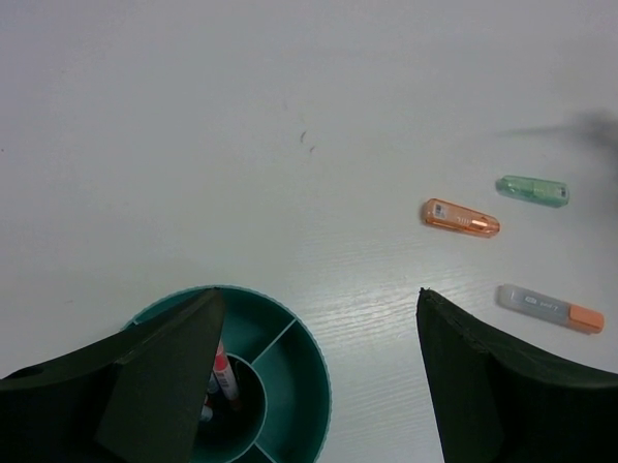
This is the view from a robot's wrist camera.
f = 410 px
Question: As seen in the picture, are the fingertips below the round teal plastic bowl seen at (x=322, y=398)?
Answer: No.

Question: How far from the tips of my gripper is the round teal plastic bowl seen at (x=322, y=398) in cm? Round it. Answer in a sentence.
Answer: The gap from the gripper tips to the round teal plastic bowl seen at (x=322, y=398) is around 15 cm.

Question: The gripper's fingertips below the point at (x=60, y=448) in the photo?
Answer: No.

